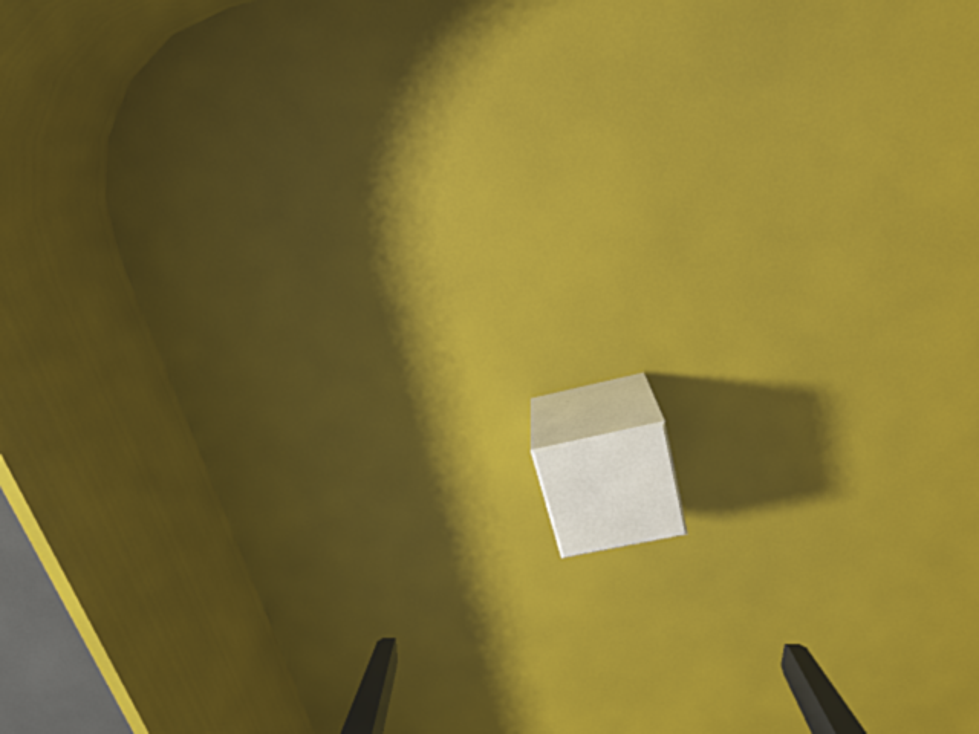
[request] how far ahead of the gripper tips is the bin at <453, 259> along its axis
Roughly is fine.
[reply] 10 centimeters or so.
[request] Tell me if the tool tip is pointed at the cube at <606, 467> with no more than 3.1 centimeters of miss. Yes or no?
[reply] Yes.
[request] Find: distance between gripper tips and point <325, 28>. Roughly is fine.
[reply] Roughly 16 centimeters.
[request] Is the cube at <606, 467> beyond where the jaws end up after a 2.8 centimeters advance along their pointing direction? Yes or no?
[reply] Yes.
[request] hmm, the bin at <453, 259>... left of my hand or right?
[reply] Hmm, left.
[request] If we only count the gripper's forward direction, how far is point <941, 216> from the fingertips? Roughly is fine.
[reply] About 10 centimeters, forward only.
